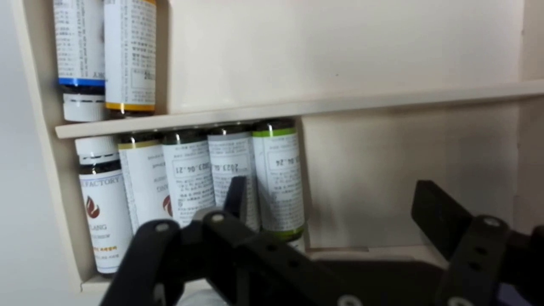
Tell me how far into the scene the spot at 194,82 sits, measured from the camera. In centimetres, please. 17.8cm
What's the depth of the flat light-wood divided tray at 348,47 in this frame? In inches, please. 6.6in
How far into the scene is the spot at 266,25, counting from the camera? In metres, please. 0.170m
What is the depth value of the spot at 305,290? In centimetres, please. 7.3cm
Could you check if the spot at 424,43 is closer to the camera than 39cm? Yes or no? yes
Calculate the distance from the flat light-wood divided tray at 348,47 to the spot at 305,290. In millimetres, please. 136mm
